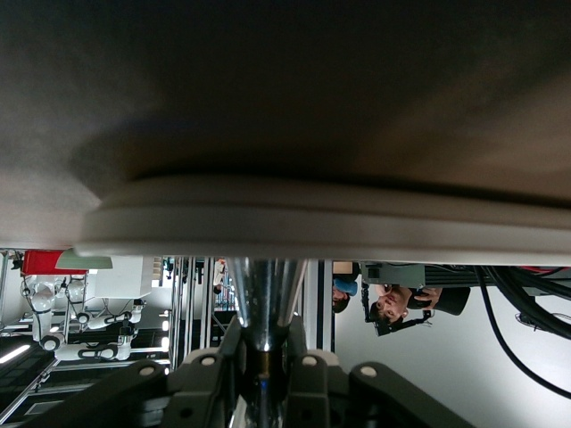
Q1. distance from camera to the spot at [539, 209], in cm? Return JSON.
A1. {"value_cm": 7.2}

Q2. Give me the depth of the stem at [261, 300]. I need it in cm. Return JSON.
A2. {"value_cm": 11.1}

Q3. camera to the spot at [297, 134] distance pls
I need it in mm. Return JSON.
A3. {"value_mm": 52}

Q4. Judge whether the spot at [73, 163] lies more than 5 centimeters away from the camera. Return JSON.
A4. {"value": true}

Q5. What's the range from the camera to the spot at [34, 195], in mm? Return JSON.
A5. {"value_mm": 105}

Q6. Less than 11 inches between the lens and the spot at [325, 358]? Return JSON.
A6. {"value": true}

